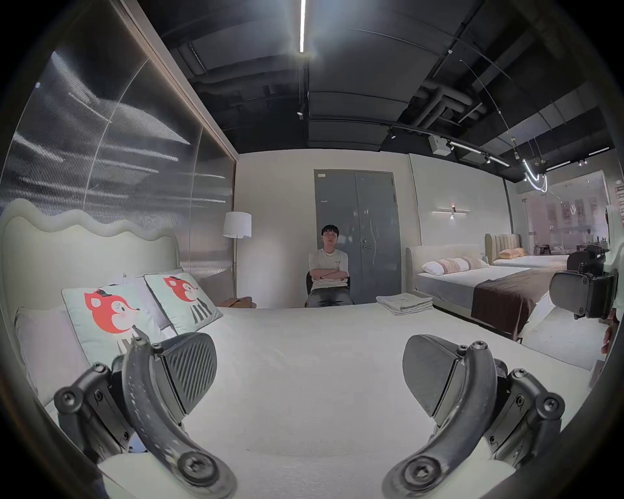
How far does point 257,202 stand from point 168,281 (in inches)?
88.62

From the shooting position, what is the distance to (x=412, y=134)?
10.093ft

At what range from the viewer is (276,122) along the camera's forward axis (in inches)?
115.31

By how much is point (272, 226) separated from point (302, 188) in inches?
30.77

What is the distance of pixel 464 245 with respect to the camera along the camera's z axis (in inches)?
110.79

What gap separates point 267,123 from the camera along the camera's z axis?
2.927 metres

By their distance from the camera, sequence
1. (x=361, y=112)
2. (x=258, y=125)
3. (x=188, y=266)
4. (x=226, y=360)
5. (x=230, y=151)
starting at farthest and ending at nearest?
(x=258, y=125)
(x=230, y=151)
(x=361, y=112)
(x=188, y=266)
(x=226, y=360)

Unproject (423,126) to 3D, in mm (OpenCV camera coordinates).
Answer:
(2271, -2526, 2795)

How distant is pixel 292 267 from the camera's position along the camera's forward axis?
2827mm

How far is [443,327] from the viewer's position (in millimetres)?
718

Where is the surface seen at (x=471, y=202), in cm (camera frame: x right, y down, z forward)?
(354.0, -103.1, 303.8)

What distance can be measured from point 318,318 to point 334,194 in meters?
2.308

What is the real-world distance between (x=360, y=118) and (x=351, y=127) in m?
0.246

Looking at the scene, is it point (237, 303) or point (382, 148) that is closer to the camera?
point (237, 303)

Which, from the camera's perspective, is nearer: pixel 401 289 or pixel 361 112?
pixel 361 112

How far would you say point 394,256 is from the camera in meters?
2.960

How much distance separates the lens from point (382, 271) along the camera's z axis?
9.659ft

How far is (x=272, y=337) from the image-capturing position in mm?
823

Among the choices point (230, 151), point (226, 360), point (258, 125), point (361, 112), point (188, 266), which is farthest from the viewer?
point (258, 125)

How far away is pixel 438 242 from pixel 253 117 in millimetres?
4307

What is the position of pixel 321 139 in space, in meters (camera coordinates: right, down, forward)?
(0.142, -1.826, 2.734)

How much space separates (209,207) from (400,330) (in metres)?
2.376

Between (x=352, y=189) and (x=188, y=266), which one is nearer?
(x=188, y=266)
